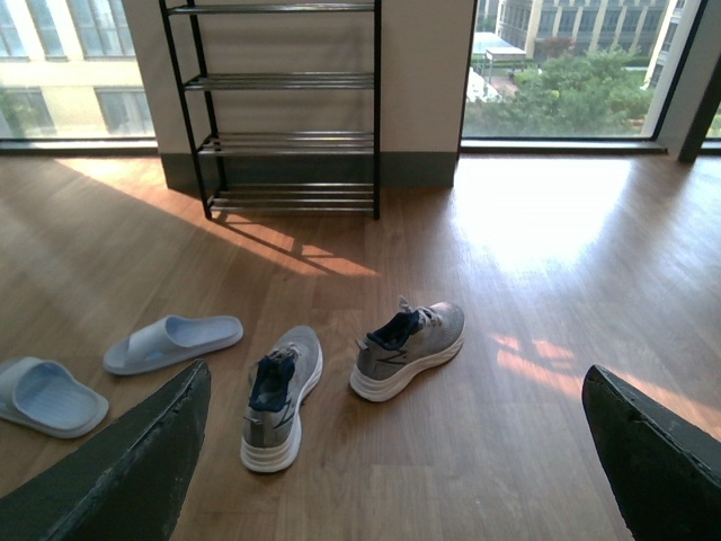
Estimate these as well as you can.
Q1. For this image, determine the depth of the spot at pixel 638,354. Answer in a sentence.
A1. It's about 32.3 in away.

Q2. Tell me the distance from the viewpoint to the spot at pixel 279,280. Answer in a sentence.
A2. That's 40.4 in.

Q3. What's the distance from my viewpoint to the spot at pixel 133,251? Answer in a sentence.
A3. The camera is 44.9 in from the spot at pixel 133,251.

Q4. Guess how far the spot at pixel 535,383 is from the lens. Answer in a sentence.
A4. The spot at pixel 535,383 sits about 30.1 in away.

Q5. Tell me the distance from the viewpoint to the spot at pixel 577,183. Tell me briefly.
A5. About 58.9 in.

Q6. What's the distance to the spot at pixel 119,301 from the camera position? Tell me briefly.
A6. Close to 38.0 in.

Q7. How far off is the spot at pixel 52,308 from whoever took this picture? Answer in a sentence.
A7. The depth is 37.3 in.

